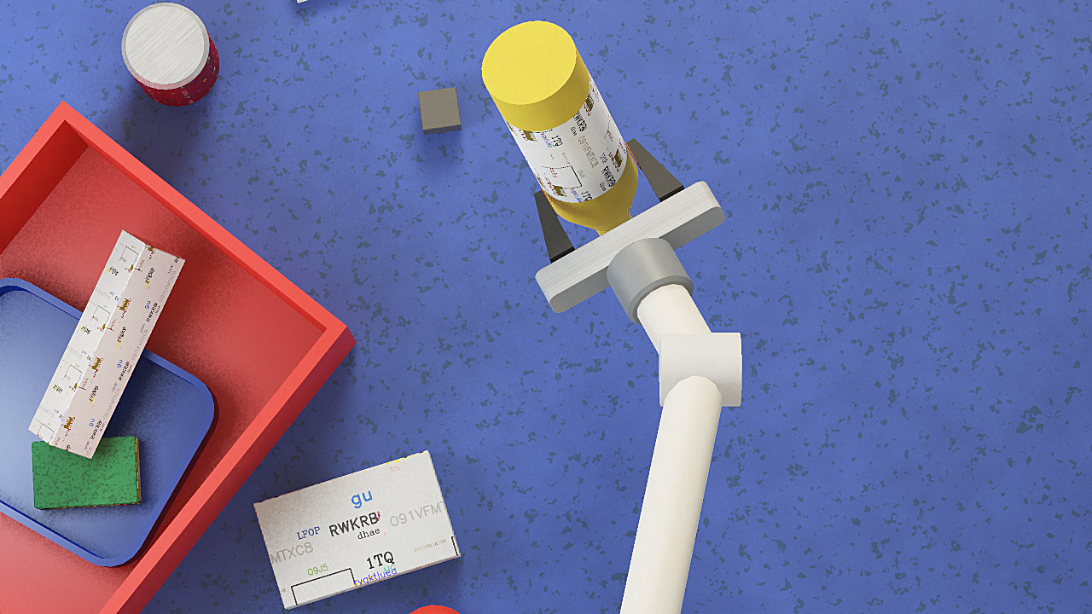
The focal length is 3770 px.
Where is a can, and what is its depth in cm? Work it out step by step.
Location: (171, 54)
Edges: (135, 78), (206, 30)
Span in the image = √((206 - 135)² + (78 - 30)²) = 86 px
Physical span ≈ 7.2 cm
Depth = focal length · physical span / span in the image = 3770 · 7.2 / 86 = 315.6 cm
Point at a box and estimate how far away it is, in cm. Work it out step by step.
Location: (107, 344)
Edges: (57, 447), (154, 243)
Span in the image = √((154 - 57)² + (447 - 243)²) = 226 px
Physical span ≈ 19.0 cm
Depth = focal length · physical span / span in the image = 3770 · 19.0 / 226 = 316.9 cm
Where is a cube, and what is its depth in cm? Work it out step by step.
Location: (439, 111)
Edges: (436, 89), (442, 132)
Span in the image = √((442 - 436)² + (132 - 89)²) = 43 px
Physical span ≈ 3.8 cm
Depth = focal length · physical span / span in the image = 3770 · 3.8 / 43 = 333.2 cm
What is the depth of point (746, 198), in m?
3.272
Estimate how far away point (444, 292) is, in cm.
326.4
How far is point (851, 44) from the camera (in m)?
3.284
